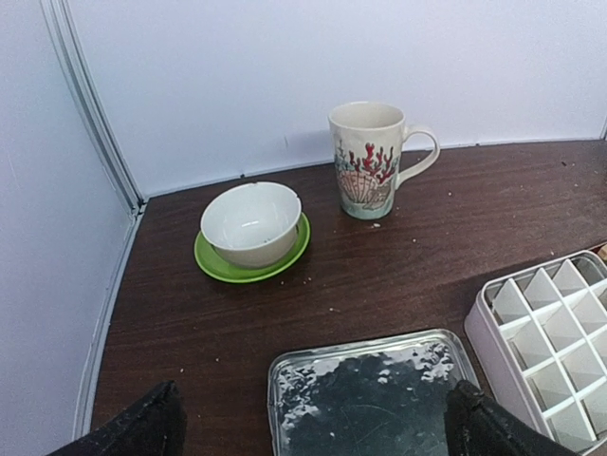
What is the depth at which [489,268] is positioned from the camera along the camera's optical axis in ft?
1.134

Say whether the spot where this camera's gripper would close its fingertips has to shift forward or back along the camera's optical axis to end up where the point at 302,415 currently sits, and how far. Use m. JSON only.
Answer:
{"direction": "forward", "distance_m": 0.158}

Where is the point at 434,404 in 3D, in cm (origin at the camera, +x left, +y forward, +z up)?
(-11.1, 24.5, -14.8)

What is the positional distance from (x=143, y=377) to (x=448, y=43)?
66.4cm

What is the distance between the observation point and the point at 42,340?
26.5cm

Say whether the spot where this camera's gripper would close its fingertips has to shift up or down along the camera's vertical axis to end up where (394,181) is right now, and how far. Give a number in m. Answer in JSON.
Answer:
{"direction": "up", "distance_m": 0.125}

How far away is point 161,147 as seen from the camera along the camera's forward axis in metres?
0.512

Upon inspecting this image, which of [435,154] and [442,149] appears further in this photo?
[442,149]

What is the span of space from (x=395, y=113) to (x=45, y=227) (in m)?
0.471

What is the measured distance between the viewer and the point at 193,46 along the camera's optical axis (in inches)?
16.20

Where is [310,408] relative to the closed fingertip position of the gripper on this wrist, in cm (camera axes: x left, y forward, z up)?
(0.2, 16.2, -9.7)

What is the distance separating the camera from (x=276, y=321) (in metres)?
0.329

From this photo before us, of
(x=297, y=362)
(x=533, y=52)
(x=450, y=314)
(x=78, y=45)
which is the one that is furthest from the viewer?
(x=533, y=52)

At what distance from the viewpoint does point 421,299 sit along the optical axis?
330 millimetres

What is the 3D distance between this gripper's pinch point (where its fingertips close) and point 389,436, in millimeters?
191

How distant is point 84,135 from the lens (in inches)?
16.46

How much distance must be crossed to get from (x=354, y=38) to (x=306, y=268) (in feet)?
1.206

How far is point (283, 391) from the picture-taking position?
0.268 metres

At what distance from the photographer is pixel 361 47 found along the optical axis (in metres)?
0.452

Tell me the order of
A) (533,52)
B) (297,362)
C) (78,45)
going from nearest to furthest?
1. (297,362)
2. (78,45)
3. (533,52)

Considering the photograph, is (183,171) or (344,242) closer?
(344,242)

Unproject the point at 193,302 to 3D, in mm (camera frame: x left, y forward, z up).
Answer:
(139, 357, -77)

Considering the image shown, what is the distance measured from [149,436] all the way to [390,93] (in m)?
0.567

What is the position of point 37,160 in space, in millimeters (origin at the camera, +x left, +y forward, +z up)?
(359, 304, 102)

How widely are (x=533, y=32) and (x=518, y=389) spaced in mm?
637

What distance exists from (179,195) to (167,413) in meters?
0.506
